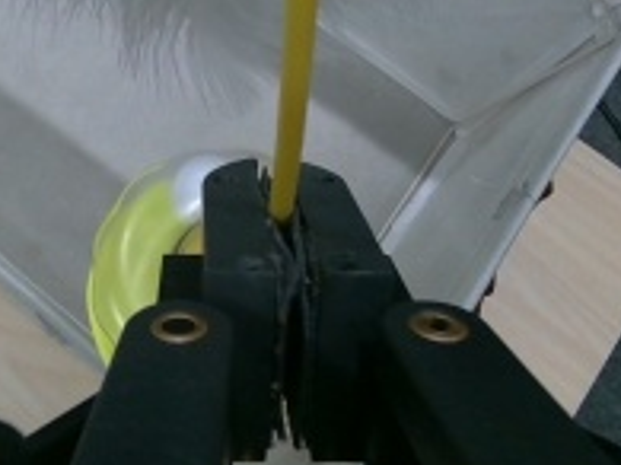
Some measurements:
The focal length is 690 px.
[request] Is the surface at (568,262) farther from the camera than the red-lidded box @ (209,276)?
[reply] no red-lidded box in this image
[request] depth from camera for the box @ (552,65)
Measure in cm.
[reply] 38.6
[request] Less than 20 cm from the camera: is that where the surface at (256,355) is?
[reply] yes
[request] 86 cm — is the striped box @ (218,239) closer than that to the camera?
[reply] not in this picture
